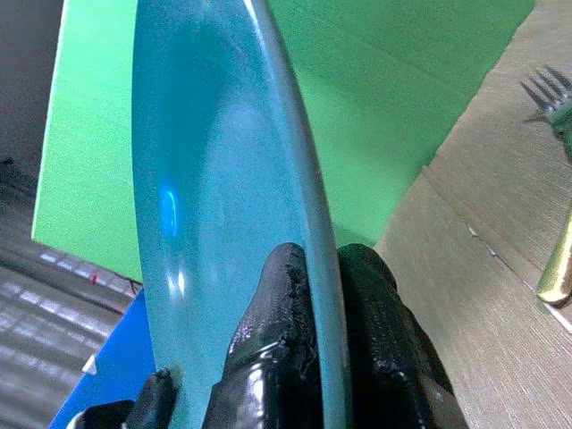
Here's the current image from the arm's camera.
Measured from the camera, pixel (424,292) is 33.1 cm away.
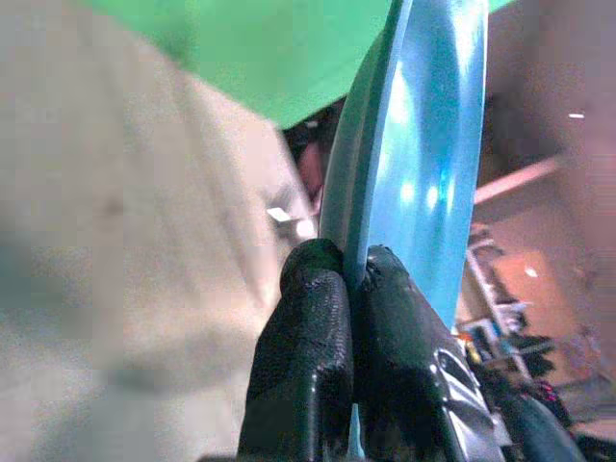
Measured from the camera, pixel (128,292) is 19.4 cm away.
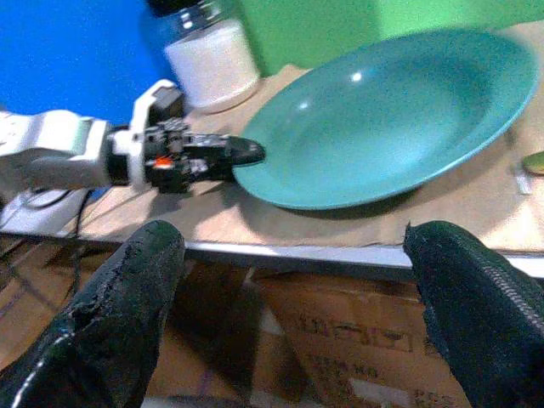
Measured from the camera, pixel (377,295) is 38.3 cm away.
